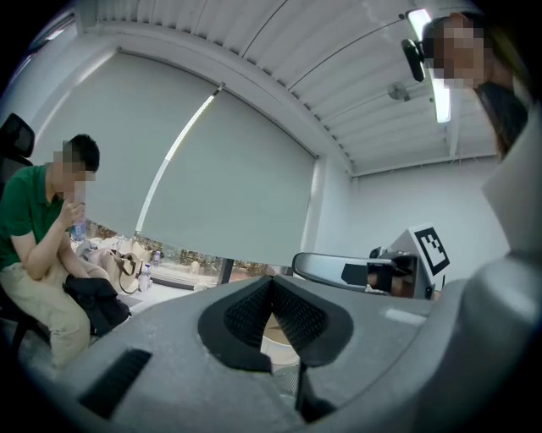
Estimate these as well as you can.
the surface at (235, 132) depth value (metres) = 1.25
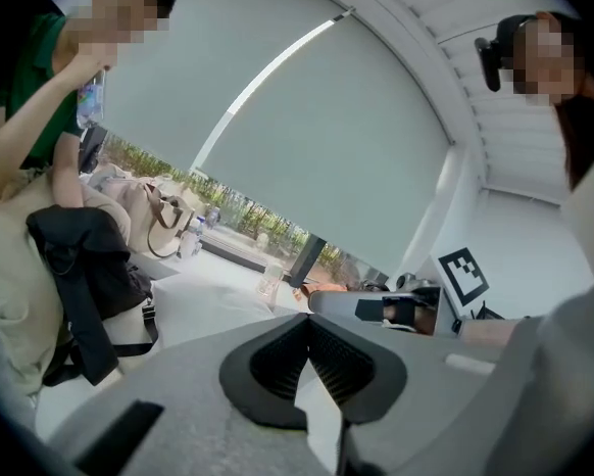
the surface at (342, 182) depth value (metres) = 0.91
